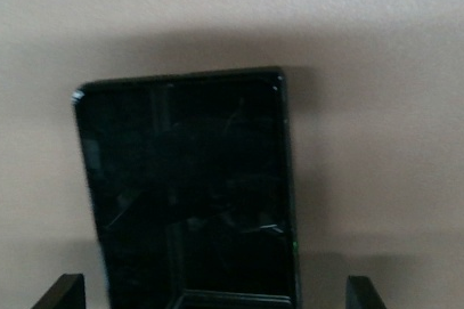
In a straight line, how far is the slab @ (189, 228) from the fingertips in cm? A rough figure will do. Estimated at 4 centimeters.
